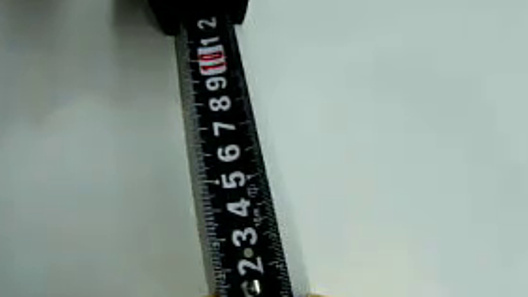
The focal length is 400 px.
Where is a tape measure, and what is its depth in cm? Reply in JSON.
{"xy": [243, 243], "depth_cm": 11.3}
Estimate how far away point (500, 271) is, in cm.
13.0
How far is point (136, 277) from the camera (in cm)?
13.1
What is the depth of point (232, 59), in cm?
15.3
